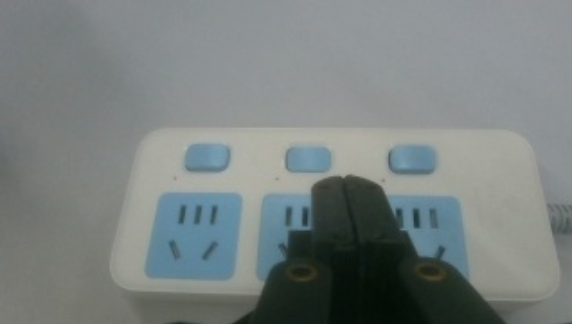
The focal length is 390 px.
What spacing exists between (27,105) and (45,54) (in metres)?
0.035

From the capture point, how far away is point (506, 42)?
0.213 m

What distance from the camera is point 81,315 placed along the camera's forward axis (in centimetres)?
17.0

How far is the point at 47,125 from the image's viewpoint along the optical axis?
21.7 cm

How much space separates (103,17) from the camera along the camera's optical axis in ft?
0.816

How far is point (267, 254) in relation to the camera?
14.4 cm

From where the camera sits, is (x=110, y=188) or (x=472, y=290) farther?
(x=110, y=188)

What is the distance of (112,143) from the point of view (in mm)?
208

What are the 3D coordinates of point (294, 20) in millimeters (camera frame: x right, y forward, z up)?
(5, 234, 83)

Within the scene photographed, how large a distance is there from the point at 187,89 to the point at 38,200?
9.2cm

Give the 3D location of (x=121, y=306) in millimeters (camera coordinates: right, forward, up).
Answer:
(-71, 170, -63)

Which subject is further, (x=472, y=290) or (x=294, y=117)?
(x=294, y=117)

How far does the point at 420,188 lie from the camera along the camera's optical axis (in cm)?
15.0

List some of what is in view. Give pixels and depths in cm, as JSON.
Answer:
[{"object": "strip", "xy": [189, 236], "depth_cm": 15.1}]

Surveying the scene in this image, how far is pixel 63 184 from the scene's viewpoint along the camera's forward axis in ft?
0.655

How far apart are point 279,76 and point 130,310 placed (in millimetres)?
136

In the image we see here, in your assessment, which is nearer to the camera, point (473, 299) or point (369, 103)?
point (473, 299)

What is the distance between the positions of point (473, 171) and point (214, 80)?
0.141m
